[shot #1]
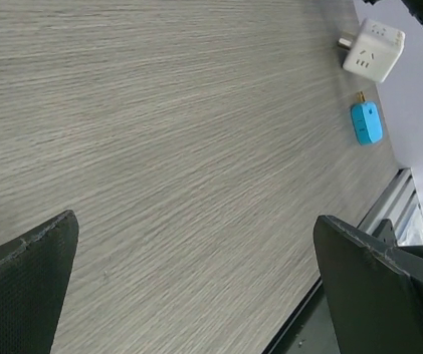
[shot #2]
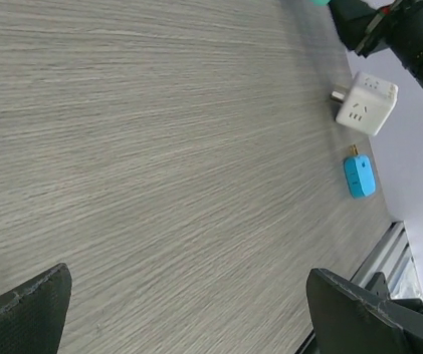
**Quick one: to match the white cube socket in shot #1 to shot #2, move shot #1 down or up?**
down

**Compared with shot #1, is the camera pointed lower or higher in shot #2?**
higher

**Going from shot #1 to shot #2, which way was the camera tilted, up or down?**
up

